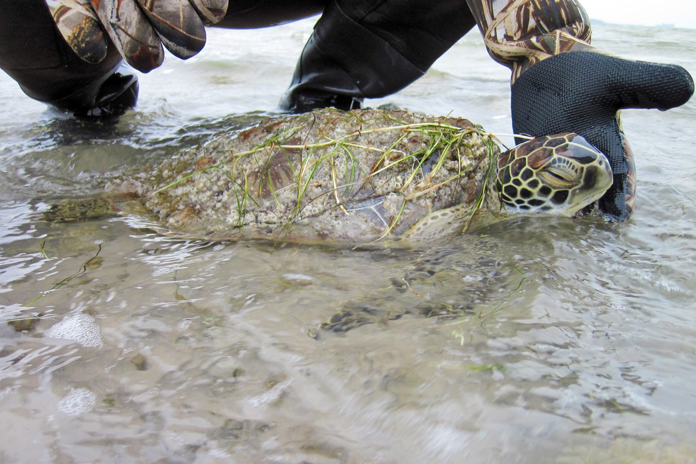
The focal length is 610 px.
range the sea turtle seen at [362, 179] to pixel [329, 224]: 60 mm
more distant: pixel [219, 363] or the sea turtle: the sea turtle
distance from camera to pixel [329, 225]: 615 mm
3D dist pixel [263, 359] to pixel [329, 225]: 214 mm
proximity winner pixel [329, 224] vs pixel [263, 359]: pixel [263, 359]
